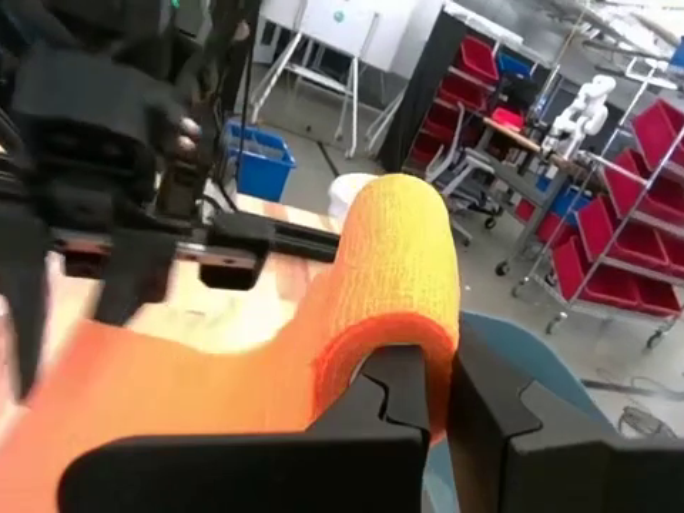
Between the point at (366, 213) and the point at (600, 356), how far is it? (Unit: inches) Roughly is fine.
About 129 in.
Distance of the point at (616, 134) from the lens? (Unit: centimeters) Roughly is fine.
About 290 cm.
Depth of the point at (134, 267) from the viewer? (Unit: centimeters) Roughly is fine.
About 22 cm.
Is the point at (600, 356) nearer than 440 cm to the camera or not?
Yep.
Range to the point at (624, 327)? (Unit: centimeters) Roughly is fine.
About 348 cm.
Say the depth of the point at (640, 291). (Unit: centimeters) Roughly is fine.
About 304 cm.
